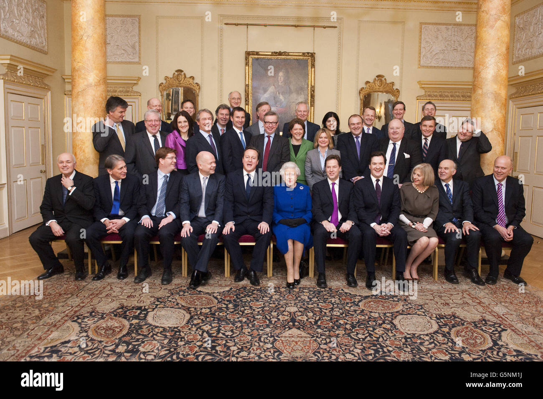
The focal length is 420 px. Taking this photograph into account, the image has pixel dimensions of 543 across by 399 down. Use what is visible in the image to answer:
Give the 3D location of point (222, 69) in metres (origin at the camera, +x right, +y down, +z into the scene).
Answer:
(-1.13, -2.97, 9.62)

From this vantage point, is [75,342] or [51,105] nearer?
[75,342]

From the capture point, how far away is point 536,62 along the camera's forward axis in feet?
26.4

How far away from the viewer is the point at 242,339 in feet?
11.8

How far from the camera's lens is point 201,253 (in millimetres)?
4957

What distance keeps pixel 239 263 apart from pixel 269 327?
1379 millimetres

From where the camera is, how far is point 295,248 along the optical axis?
5.12 meters

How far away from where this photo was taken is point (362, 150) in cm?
600

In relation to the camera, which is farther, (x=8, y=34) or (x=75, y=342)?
(x=8, y=34)

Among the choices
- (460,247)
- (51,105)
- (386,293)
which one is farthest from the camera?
(51,105)

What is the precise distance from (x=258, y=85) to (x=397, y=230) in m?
5.64

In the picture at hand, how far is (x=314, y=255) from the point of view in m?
5.37

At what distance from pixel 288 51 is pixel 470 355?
786cm

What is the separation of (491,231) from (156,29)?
8077mm

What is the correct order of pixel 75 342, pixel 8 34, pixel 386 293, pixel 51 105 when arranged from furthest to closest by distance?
pixel 51 105
pixel 8 34
pixel 386 293
pixel 75 342

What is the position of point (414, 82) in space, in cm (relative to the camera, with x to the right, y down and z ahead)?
(332, -272, 973)

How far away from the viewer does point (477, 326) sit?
393 cm

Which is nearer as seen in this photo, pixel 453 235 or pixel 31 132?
pixel 453 235

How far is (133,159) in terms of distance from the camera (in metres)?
5.79

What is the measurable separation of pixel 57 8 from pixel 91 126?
514 cm

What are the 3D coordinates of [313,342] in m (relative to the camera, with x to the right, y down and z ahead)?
(0.35, 1.21, 3.54)

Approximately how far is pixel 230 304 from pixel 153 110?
9.77 ft

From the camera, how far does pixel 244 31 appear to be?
376 inches
